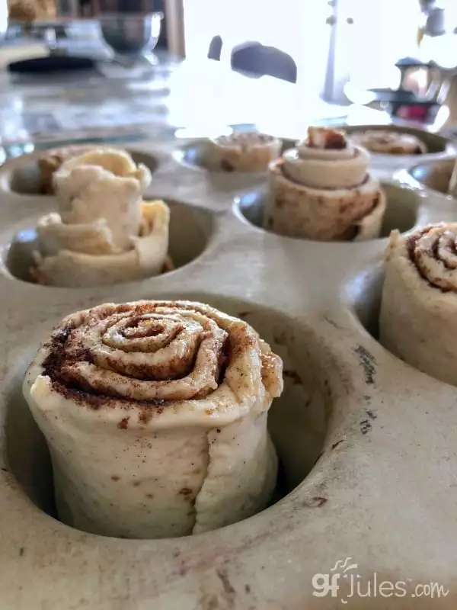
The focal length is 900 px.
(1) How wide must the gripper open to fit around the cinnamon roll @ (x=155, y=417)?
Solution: Around 55 mm, I'd say.
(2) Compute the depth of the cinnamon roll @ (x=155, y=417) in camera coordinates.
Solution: Estimated at 190 mm.
